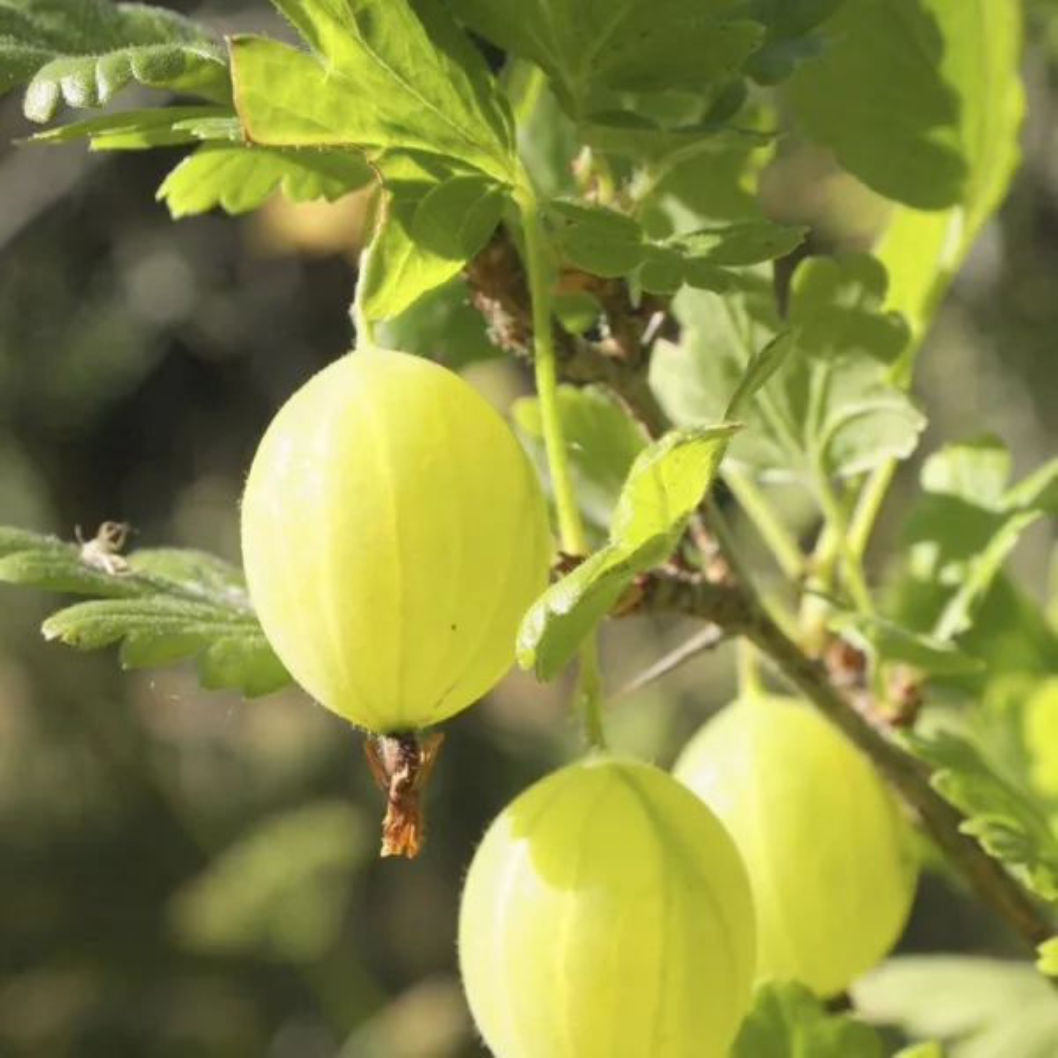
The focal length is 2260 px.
- the brown calyx remnant at (x=402, y=785) distance from lens: 5.1 inches
- point (x=889, y=71) distance from lens: 6.5 inches
- point (x=656, y=854) distance from lens: 5.1 inches
- the green leaf at (x=810, y=379) distance from lens: 6.5 inches
- the unripe gooseberry at (x=394, y=540) distance from lens: 4.8 inches
- the fruit stem at (x=558, y=448) distance from lens: 5.2 inches
- depth to point (x=450, y=540): 4.8 inches
